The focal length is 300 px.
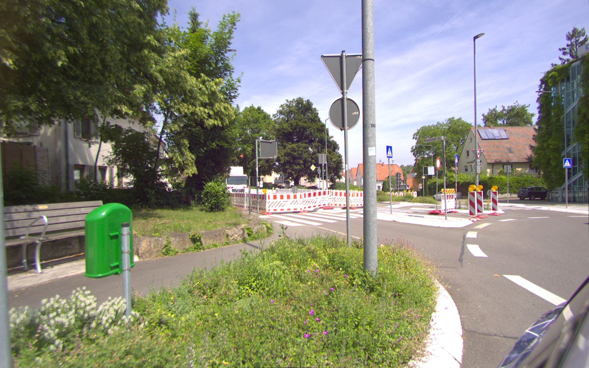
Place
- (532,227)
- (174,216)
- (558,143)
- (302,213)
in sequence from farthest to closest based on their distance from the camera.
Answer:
1. (558,143)
2. (302,213)
3. (532,227)
4. (174,216)

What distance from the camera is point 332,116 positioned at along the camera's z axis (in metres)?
5.62

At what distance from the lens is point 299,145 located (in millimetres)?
41259

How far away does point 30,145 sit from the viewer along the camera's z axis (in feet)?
49.4

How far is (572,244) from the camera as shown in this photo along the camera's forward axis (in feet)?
24.9

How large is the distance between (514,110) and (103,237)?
7886cm

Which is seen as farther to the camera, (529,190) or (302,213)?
(529,190)

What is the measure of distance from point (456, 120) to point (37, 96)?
68.2 meters

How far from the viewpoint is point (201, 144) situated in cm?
1193

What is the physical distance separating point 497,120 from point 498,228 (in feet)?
223

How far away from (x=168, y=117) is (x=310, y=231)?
5904 millimetres

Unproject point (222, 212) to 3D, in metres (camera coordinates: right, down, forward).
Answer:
(-2.50, 1.13, 11.21)

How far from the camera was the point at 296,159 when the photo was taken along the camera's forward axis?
4055cm

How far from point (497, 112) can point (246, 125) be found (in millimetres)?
54784

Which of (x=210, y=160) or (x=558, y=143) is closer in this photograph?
(x=210, y=160)

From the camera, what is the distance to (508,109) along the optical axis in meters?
67.2

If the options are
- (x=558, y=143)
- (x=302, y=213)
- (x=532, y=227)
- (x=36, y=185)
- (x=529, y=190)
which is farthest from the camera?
(x=529, y=190)

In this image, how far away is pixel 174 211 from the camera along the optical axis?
1072 cm

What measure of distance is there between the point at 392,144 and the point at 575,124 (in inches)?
1009

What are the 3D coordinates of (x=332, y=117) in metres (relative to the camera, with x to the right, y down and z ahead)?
(0.77, -1.12, 5.66)

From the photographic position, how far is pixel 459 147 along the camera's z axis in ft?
210

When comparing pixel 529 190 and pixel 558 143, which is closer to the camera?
pixel 558 143

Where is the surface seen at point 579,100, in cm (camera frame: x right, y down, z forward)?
(2666, -708, 2812)
